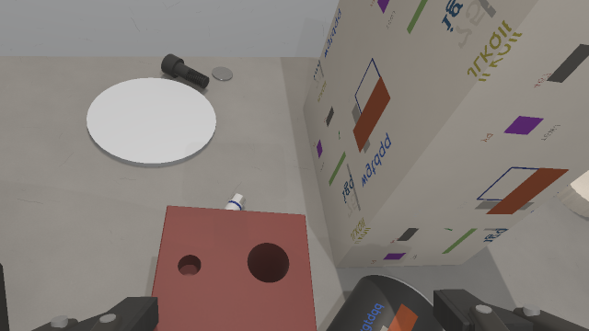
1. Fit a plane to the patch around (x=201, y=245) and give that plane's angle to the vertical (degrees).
Around 90 degrees.
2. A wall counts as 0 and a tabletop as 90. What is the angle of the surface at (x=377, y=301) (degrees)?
Around 56 degrees.
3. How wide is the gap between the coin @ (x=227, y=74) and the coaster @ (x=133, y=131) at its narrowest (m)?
Around 0.03 metres.
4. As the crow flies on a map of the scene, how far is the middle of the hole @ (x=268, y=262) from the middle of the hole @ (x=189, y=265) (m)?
Around 0.03 metres.
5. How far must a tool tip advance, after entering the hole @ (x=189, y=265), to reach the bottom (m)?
Around 0.01 metres.
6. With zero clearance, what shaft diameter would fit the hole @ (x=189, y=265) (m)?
Around 0.01 metres.
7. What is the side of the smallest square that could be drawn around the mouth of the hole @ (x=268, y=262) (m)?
Around 0.02 metres.
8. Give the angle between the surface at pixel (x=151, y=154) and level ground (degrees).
Around 0 degrees.
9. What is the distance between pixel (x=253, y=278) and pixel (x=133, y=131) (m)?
Around 0.18 metres.
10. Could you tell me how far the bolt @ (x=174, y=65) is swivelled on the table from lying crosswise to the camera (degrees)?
Around 26 degrees.
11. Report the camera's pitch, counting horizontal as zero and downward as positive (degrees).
Around 48 degrees.
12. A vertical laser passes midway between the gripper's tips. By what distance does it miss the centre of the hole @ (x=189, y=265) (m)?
Around 0.05 metres.
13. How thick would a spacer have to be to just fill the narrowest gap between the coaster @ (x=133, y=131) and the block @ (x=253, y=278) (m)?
Around 0.08 metres.
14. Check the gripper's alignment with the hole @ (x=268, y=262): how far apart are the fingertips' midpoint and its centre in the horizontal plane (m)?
Around 0.03 metres.
